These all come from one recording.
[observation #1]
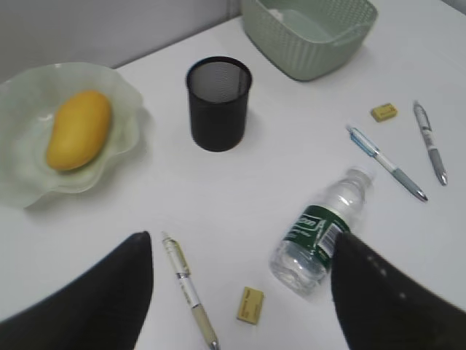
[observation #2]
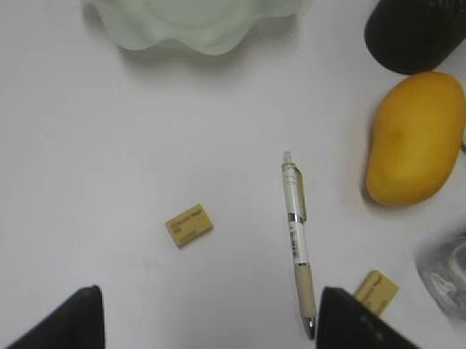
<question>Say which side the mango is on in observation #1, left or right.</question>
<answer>left</answer>
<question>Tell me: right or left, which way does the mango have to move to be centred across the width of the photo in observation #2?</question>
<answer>left</answer>
